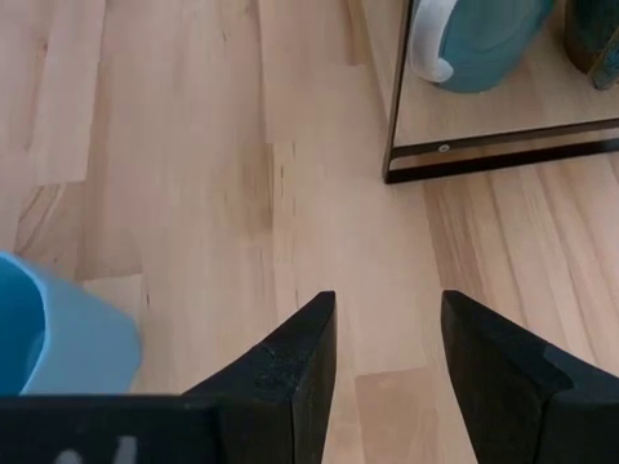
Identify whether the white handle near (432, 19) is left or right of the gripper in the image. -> Right.
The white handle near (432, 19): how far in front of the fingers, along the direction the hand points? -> Around 4.1 inches.
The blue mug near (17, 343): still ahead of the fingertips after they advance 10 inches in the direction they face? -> No.
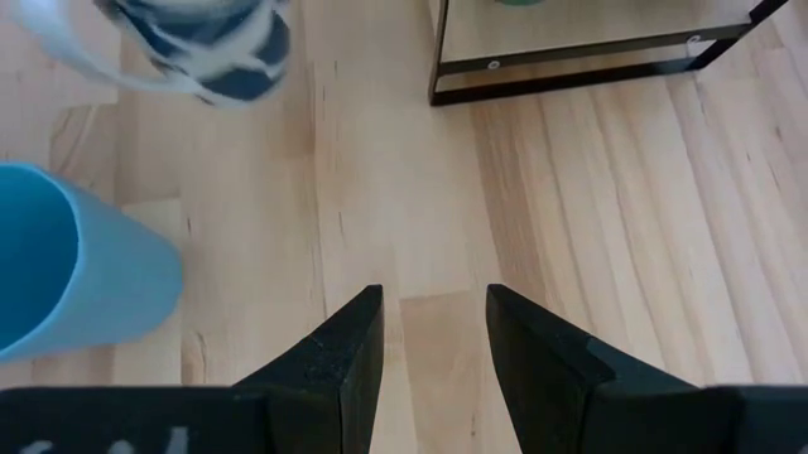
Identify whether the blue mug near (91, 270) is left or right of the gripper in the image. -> Left.
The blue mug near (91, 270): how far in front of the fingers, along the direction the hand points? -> Around 2.4 inches.
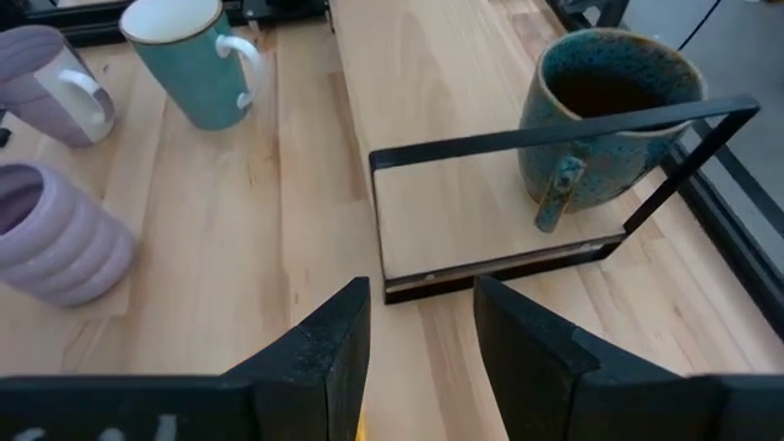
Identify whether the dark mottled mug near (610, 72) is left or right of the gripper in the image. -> Right.
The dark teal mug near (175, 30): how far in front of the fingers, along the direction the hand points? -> Around 12.0 inches.
